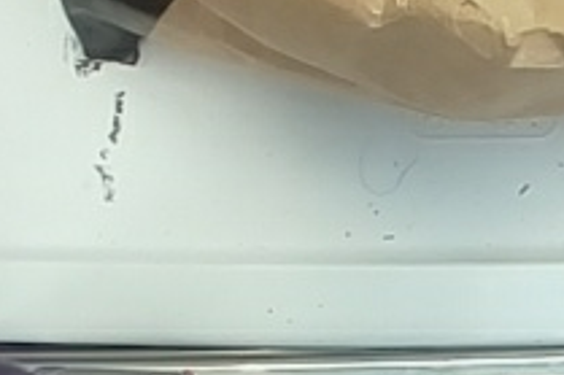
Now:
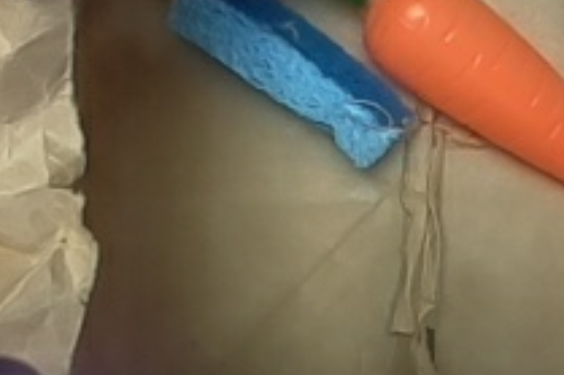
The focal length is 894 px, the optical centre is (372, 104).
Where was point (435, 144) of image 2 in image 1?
out of view
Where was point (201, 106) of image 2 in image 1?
out of view
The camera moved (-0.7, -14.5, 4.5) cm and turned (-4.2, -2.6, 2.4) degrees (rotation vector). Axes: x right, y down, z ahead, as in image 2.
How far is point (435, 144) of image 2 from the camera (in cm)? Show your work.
Same point in image 1: out of view, so can't triangulate
Depth ≈ 24.2 cm
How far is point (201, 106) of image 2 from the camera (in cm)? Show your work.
Same point in image 1: out of view, so can't triangulate
Depth ≈ 24.6 cm
